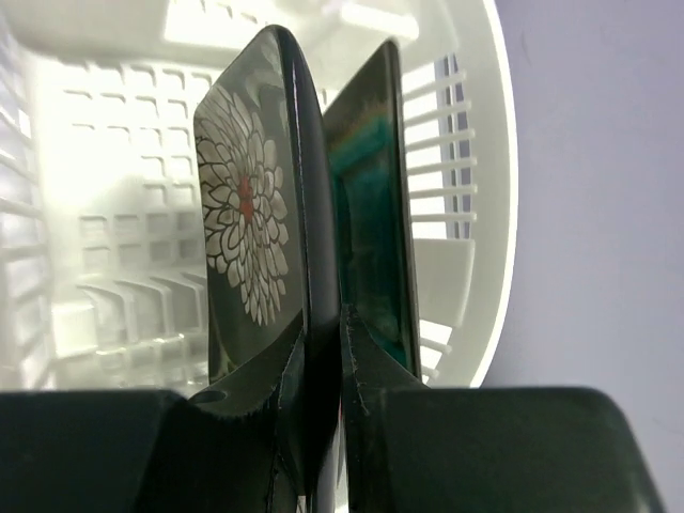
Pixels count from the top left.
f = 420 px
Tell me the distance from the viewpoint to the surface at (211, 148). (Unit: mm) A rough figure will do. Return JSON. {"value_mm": 223}
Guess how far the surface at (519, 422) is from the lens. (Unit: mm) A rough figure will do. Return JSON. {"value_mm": 32}
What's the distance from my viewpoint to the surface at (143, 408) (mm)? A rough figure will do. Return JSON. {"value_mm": 33}
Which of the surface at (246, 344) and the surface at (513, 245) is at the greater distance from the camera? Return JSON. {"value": "surface at (513, 245)"}
